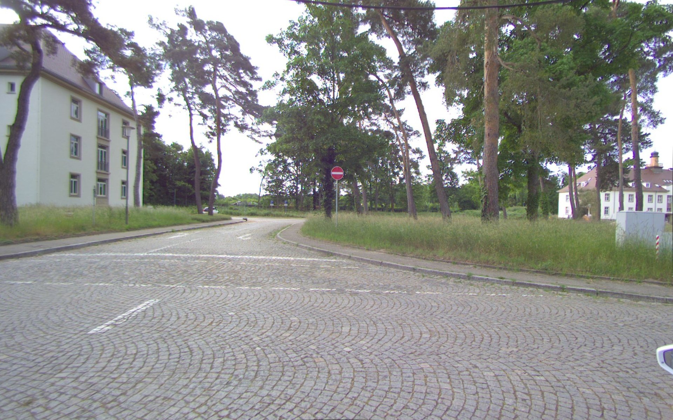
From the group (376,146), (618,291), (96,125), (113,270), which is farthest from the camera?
(96,125)

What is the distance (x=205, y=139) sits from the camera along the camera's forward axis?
40860 mm

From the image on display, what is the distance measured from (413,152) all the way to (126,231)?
133ft

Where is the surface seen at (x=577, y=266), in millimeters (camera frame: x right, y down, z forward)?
(6007, 1316, 8708)

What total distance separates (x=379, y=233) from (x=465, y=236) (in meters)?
3.27

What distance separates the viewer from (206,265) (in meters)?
8.78

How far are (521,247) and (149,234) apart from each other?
644 inches

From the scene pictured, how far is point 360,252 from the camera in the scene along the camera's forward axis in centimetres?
1183

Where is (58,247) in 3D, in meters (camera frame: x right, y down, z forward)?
(-9.39, 1.12, 11.55)

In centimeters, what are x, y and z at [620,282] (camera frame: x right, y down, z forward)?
(626, 151, 766)

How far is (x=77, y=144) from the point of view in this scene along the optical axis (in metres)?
33.7

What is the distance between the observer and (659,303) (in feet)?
20.8

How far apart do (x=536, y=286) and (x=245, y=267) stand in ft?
22.7

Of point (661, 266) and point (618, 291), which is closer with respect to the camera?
point (618, 291)

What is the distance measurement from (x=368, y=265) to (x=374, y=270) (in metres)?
0.96

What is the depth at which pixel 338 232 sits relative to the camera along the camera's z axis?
50.6 ft

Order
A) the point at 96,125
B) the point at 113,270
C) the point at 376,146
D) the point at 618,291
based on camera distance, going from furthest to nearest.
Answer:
the point at 96,125
the point at 376,146
the point at 113,270
the point at 618,291

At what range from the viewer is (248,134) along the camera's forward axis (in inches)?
1496

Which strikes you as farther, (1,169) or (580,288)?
(1,169)

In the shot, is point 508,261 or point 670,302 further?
point 508,261

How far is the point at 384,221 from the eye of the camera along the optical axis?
529 inches

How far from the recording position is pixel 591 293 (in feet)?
22.9

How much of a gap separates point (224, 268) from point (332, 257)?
150 inches
